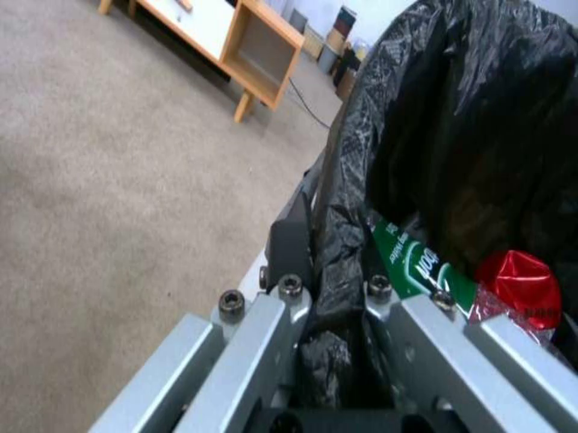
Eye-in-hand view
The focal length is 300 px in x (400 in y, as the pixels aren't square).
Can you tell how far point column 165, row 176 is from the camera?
approximately 917 mm
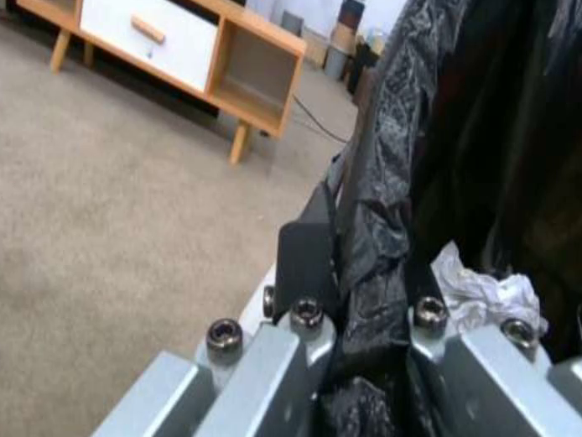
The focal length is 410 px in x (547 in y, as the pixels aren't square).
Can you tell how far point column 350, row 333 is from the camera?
approximately 92 mm
